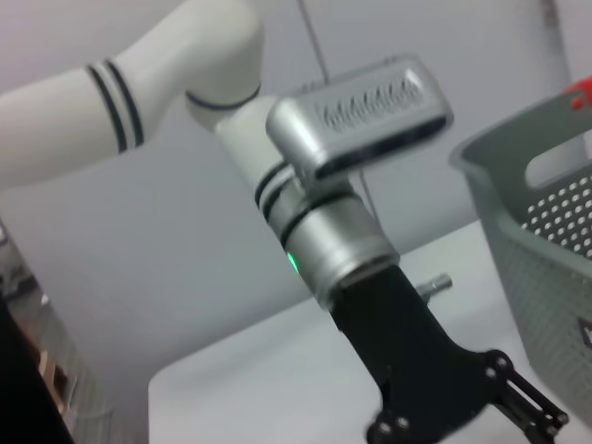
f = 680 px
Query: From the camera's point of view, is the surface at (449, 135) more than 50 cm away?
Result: yes
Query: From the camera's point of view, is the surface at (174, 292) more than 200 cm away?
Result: no
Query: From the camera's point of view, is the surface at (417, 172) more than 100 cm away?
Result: no
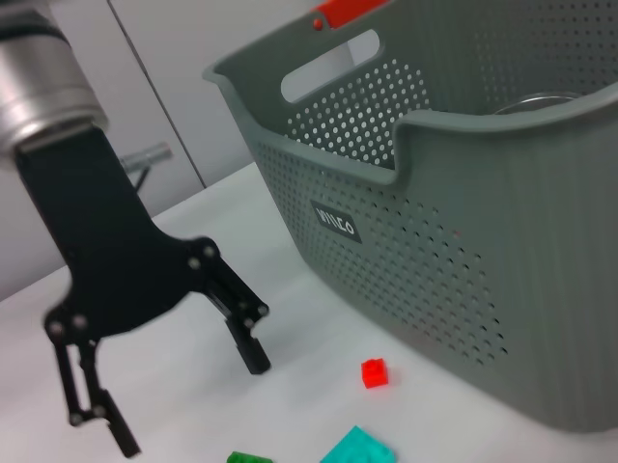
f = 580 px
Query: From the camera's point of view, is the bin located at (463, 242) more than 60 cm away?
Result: no
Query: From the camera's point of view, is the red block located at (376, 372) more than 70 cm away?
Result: no
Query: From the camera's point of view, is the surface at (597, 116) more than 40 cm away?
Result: no
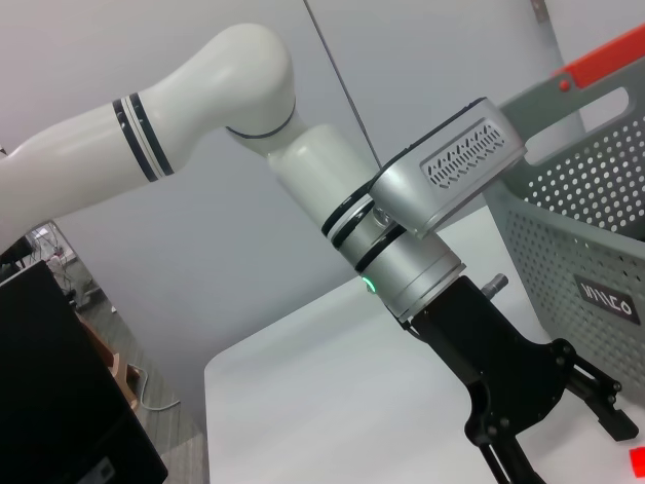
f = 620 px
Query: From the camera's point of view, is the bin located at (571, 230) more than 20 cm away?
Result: yes
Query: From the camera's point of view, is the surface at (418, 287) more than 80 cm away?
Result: no
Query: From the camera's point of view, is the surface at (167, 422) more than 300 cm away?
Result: no
